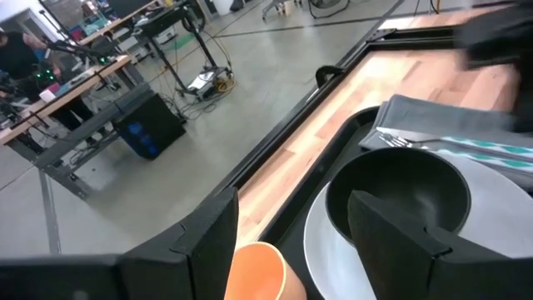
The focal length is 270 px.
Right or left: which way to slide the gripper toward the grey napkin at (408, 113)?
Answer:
right
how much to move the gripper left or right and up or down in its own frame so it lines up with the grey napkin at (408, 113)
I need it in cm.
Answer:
right 22.8 centimeters, down 3.9 centimeters
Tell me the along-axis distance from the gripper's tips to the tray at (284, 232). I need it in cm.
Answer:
25.6 centimeters
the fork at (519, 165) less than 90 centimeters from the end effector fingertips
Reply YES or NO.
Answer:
YES
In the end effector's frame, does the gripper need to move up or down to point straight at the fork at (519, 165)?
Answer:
down
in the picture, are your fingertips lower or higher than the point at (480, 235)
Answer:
higher
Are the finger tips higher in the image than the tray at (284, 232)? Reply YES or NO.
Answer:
YES
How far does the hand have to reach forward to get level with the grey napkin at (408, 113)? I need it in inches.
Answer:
14.2 inches
